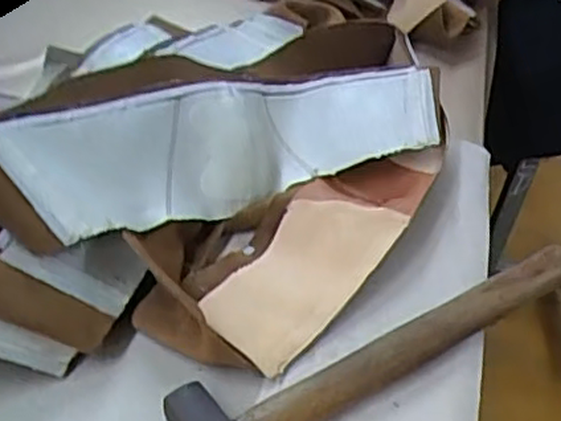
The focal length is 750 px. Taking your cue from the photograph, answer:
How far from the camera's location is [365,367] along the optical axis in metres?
0.373

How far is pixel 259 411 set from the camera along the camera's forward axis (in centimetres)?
34.8

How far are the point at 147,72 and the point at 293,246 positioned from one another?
0.142 metres

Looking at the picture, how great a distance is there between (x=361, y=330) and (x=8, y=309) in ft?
0.610

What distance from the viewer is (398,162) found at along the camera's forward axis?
0.490 metres

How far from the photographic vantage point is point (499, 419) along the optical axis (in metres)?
1.161

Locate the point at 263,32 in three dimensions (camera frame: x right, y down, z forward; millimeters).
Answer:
(-14, -151, 633)

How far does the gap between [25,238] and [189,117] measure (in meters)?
0.126

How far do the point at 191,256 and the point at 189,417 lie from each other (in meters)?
0.114

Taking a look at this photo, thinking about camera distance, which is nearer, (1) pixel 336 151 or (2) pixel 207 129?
(2) pixel 207 129

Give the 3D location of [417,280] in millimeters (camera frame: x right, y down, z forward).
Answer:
(83, 42, 448)

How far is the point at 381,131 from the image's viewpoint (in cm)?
49.8

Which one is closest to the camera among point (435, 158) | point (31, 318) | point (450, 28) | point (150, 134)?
point (31, 318)

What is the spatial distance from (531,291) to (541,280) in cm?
1.2

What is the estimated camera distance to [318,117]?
0.495 meters

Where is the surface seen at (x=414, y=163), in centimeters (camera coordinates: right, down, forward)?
(8.8, -3.1, 48.8)

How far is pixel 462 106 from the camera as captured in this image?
2.266 feet

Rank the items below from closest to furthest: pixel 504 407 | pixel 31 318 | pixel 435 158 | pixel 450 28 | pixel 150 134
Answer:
pixel 31 318 → pixel 150 134 → pixel 435 158 → pixel 450 28 → pixel 504 407

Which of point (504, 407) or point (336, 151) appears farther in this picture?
point (504, 407)

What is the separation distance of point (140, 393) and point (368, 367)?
115 mm

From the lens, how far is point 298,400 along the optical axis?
0.354m

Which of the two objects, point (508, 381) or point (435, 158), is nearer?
point (435, 158)

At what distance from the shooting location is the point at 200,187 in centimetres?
44.8
